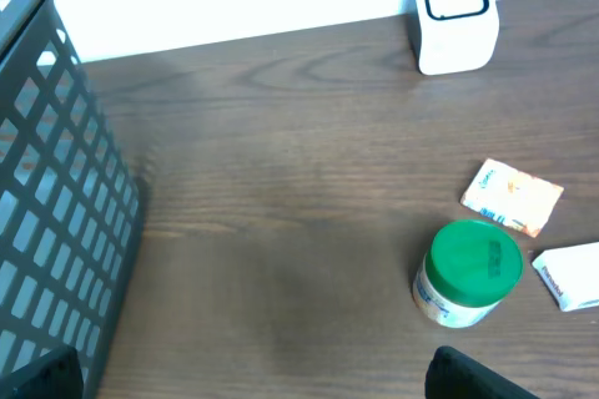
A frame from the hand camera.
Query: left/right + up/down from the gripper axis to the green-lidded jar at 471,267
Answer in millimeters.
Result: right 167 millimeters / down 92 millimeters
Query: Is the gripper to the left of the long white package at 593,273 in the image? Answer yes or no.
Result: yes
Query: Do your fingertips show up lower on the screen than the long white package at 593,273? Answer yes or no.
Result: yes
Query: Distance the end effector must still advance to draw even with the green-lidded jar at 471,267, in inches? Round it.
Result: 8 inches
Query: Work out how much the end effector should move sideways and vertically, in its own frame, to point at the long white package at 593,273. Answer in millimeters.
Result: right 295 millimeters / down 118 millimeters
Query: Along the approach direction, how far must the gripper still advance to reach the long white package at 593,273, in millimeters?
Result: 222 millimeters
